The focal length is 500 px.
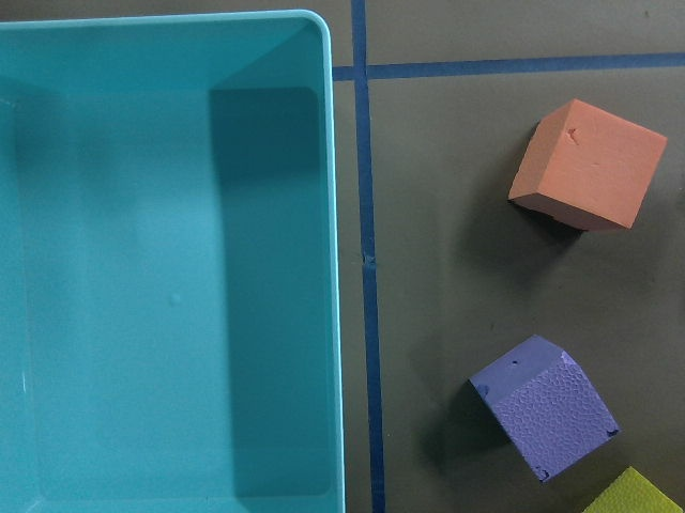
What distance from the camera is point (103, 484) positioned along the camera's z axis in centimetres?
37.0

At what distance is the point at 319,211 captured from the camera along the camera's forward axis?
1.177 ft

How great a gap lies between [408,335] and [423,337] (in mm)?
11

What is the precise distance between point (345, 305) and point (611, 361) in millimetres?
200

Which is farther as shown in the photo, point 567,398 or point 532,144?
point 532,144

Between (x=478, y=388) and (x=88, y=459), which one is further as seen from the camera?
(x=88, y=459)

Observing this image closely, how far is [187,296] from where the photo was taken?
36.2cm

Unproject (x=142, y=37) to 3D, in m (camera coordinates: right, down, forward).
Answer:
(-0.109, -0.120, 0.270)

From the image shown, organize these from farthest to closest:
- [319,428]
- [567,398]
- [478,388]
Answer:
[319,428] → [478,388] → [567,398]

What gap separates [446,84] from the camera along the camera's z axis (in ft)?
1.164

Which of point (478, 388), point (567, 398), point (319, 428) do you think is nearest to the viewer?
point (567, 398)

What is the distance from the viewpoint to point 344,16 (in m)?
0.352

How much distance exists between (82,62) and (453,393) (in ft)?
1.084

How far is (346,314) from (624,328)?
0.204 meters

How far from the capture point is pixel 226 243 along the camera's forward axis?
1.181 feet

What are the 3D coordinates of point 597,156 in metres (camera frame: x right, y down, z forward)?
(0.154, -0.062, 0.301)

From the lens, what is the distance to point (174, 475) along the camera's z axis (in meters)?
0.369

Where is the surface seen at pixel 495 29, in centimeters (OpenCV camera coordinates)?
(10.8, -16.3, 35.3)

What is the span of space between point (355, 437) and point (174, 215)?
21.0 centimetres

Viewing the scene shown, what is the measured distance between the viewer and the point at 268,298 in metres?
0.362

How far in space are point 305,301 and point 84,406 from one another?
7.13 inches

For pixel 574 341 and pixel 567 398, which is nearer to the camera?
pixel 567 398

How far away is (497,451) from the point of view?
1.212ft
